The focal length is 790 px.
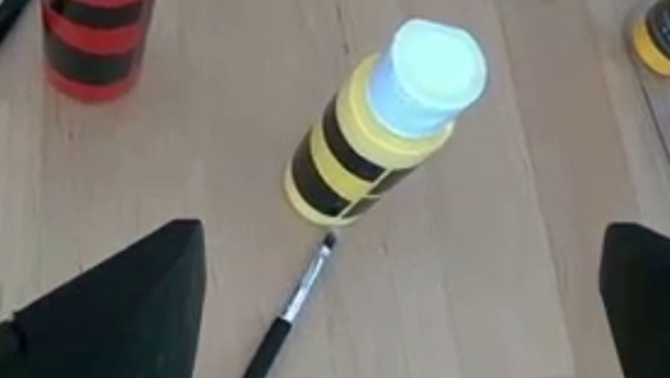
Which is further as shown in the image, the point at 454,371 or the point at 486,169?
the point at 486,169

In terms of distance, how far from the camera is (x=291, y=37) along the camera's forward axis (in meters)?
0.308

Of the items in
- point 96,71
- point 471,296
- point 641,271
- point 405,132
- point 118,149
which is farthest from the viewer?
point 471,296

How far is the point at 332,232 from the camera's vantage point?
286mm

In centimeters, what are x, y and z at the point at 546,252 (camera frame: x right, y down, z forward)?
(8.3, 2.4, 31.2)

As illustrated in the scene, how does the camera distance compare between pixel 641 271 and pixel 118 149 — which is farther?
pixel 118 149

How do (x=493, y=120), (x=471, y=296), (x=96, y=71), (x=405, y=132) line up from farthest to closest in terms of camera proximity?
(x=493, y=120)
(x=471, y=296)
(x=96, y=71)
(x=405, y=132)

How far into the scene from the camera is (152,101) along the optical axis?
0.282m

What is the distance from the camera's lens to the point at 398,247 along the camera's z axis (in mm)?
293

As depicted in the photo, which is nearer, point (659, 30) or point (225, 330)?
point (225, 330)

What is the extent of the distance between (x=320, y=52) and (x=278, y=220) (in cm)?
7.2

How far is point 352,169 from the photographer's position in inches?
9.42

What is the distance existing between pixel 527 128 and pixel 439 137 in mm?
120

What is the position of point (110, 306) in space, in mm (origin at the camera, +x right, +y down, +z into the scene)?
(-22, 11, 79)

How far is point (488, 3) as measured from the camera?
1.130 ft

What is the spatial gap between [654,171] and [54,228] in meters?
0.244

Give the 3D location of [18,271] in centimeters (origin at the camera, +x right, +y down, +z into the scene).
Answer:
(-9.9, 2.6, 25.0)

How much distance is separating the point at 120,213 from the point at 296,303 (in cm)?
6.6

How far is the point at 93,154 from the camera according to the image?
26.9 cm

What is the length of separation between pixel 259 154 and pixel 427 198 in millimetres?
66

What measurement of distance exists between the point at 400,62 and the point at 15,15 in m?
0.150

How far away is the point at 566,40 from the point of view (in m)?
0.351

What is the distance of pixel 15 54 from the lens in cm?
27.2
